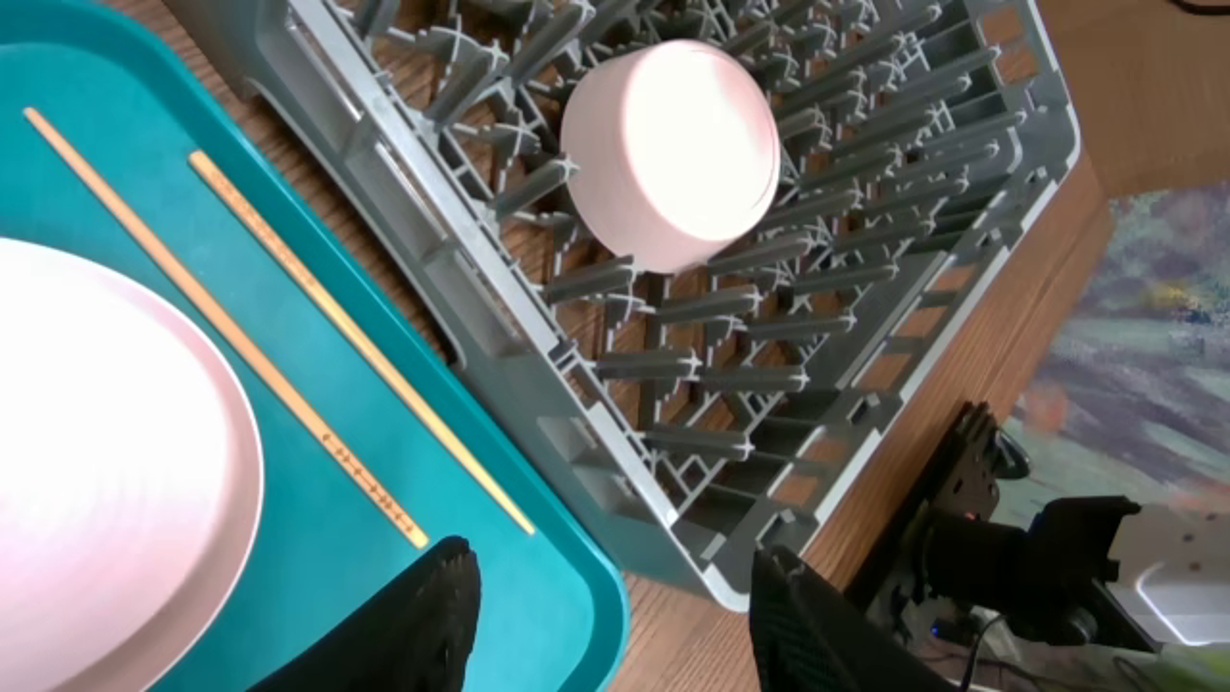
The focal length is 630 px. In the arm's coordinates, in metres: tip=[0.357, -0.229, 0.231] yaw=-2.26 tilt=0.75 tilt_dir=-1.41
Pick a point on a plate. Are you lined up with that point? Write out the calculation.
Plate: pixel (129, 448)
Spot straight below the gripper: (356, 450)
Gap right in the picture ~ -0.086 m
Gap up in the picture ~ 0.004 m
Picture right, in the arm's axes = (cos(yaw), sin(yaw)) = (cos(-2.26), sin(-2.26)) = (-0.636, -0.772)
Picture up, in the arm's axes = (-sin(yaw), cos(yaw)) = (0.772, -0.636)
Move = gap right * picture right + gap up * picture up = -0.086 * (-0.636, -0.772) + 0.004 * (0.772, -0.636) = (0.058, 0.064) m
Target = tip + move = (0.357, -0.229) + (0.058, 0.064) = (0.415, -0.165) m
Distance to move = sqrt(0.058**2 + 0.064**2) = 0.086 m
Lined up (within 0.02 m)? 0.086 >= 0.02, so no
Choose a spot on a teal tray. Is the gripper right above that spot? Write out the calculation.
Teal tray: pixel (91, 70)
Spot straight below the gripper: (356, 450)
Gap right in the picture ~ -0.107 m
Gap up in the picture ~ 0.155 m
Picture right, in the arm's axes = (cos(yaw), sin(yaw)) = (cos(-2.26), sin(-2.26)) = (-0.636, -0.772)
Picture up, in the arm's axes = (-sin(yaw), cos(yaw)) = (0.772, -0.636)
Move = gap right * picture right + gap up * picture up = -0.107 * (-0.636, -0.772) + 0.155 * (0.772, -0.636) = (0.188, -0.016) m
Target = tip + move = (0.357, -0.229) + (0.188, -0.016) = (0.545, -0.245) m
Distance to move = sqrt(0.188**2 + (-0.016)**2) = 0.189 m
Lined up (within 0.02 m)? 0.189 >= 0.02, so no
